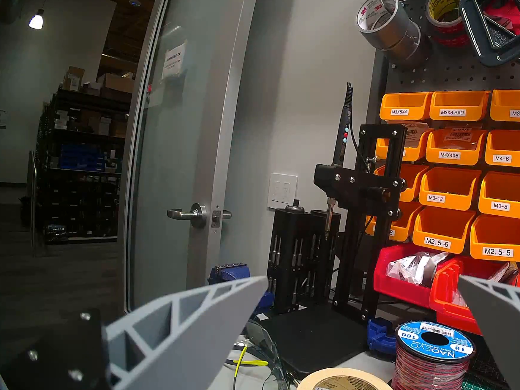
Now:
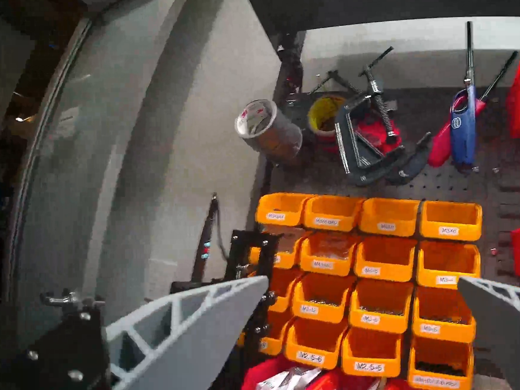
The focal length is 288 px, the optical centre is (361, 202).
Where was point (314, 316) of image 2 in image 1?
[441, 204]
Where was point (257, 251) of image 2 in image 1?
[384, 143]
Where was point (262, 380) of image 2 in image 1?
[393, 260]
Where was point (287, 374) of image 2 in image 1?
[415, 257]
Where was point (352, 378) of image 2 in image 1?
[481, 262]
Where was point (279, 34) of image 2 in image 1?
out of view
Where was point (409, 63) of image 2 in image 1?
out of view
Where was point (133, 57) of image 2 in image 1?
out of view
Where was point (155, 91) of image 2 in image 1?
[257, 20]
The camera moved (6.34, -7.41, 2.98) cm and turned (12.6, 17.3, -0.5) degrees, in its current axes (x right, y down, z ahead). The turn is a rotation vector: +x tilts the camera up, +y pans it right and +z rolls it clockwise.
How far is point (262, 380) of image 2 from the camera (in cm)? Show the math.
In image 1: (393, 260)
Lens distortion: too large to triangulate
Estimated depth ≈ 41.7 cm
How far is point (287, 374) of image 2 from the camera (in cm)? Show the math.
In image 1: (415, 257)
Lens distortion: too large to triangulate
Estimated depth ≈ 43.7 cm
